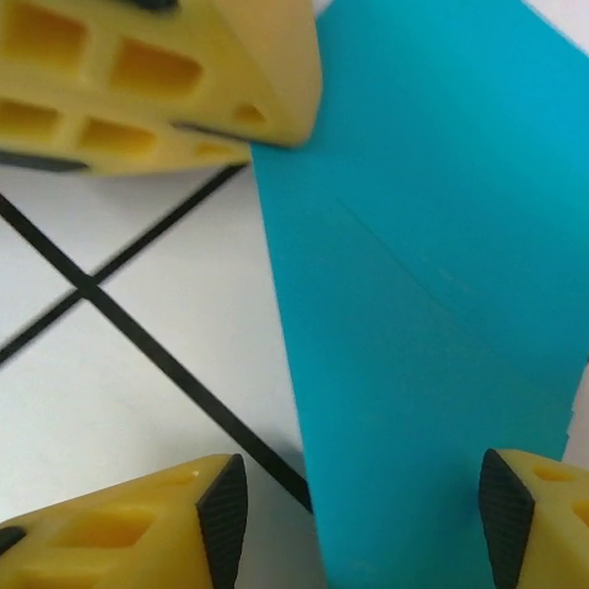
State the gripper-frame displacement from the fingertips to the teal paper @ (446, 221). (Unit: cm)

Right: 2.1cm, up: 3.4cm, forward: 5.3cm

